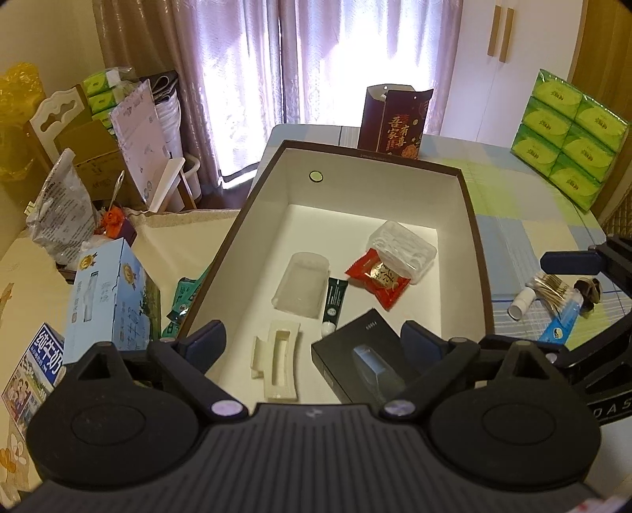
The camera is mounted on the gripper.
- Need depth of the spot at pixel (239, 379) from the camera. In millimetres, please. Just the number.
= 293
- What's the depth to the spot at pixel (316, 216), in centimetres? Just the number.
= 45.3
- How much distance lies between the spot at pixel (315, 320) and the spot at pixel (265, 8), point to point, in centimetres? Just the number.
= 137.2
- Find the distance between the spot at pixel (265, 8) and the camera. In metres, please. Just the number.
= 0.984
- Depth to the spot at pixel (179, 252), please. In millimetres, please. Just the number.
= 771
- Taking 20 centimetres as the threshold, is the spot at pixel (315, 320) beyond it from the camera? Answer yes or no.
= yes
